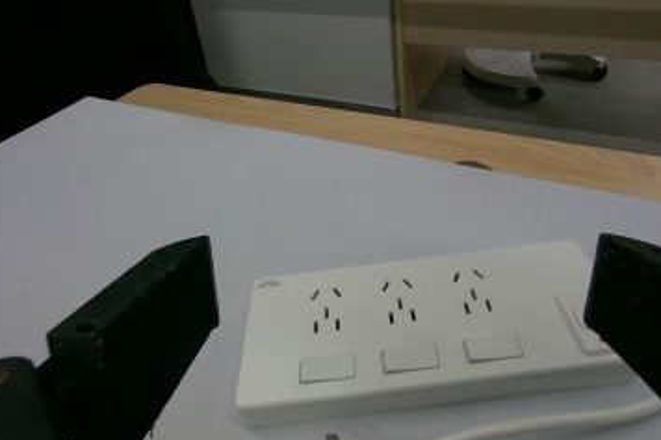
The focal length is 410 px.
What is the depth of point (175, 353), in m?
0.077
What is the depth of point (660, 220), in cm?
29.7
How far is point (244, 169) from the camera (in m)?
0.402
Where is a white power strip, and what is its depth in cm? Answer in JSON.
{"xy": [448, 329], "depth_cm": 22.2}
